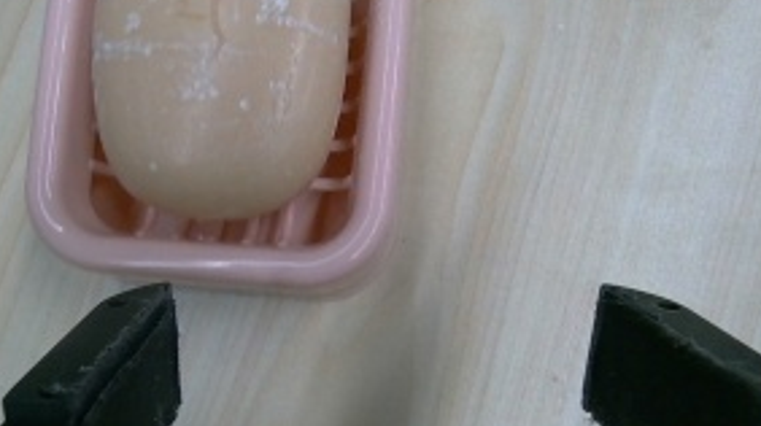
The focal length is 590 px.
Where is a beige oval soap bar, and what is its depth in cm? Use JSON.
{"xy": [219, 31], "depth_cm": 12.0}
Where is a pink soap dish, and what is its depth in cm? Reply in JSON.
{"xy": [306, 249], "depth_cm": 12.8}
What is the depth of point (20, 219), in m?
0.17
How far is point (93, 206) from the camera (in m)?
0.14
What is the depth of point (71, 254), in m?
0.13
